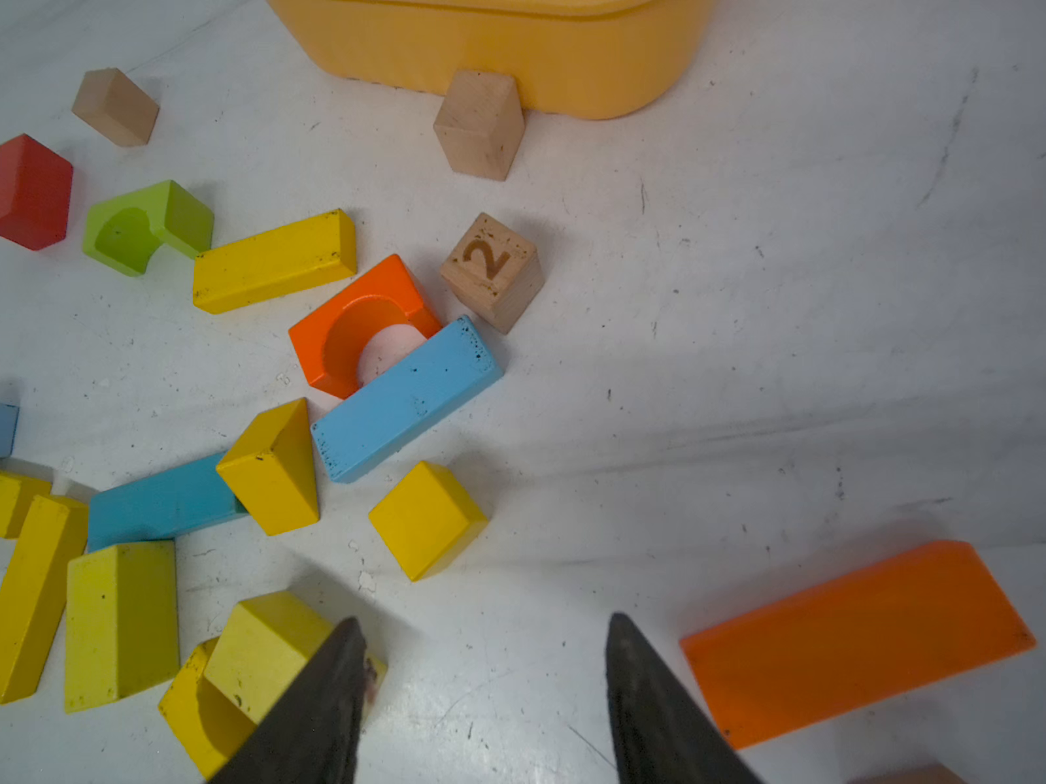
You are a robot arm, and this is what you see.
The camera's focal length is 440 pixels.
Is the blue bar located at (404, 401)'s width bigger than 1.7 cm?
Yes
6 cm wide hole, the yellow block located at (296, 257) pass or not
Yes
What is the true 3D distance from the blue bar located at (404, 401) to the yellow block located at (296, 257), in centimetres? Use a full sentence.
The distance separating the blue bar located at (404, 401) and the yellow block located at (296, 257) is roughly 10 cm.
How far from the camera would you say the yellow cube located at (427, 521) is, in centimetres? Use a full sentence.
From the lens, the yellow cube located at (427, 521) is about 16 cm away.
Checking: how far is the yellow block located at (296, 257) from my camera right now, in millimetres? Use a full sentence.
The camera sees the yellow block located at (296, 257) at a depth of 225 mm.
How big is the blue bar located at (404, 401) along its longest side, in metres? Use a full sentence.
The longest visible dimension of the blue bar located at (404, 401) is 0.09 m.
